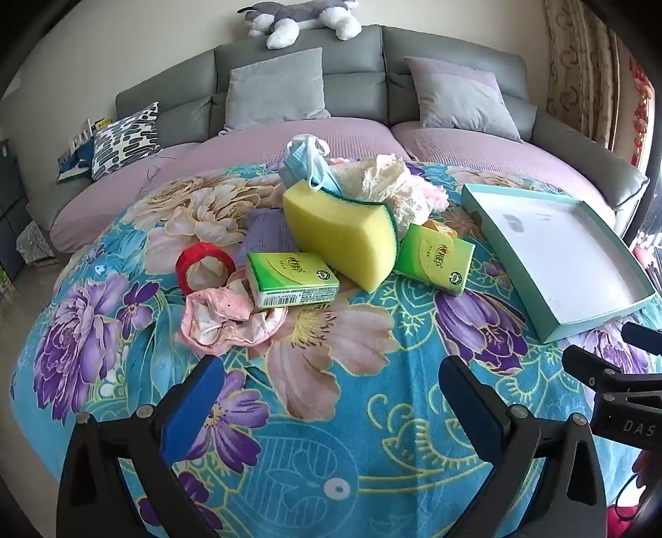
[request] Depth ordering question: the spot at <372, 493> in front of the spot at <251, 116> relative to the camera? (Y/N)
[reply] Y.
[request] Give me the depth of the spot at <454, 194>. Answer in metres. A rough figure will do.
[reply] 0.33 m.
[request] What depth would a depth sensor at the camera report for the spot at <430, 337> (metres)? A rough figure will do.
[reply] 0.18 m.
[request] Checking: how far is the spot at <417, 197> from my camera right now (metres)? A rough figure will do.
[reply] 0.23 m.
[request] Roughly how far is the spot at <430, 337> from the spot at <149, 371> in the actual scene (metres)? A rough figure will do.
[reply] 0.23 m.
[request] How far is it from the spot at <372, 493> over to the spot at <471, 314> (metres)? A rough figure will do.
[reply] 0.16 m.
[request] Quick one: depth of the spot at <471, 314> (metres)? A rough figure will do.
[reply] 0.19 m.
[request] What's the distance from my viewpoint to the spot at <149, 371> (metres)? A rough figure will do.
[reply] 0.16 m.
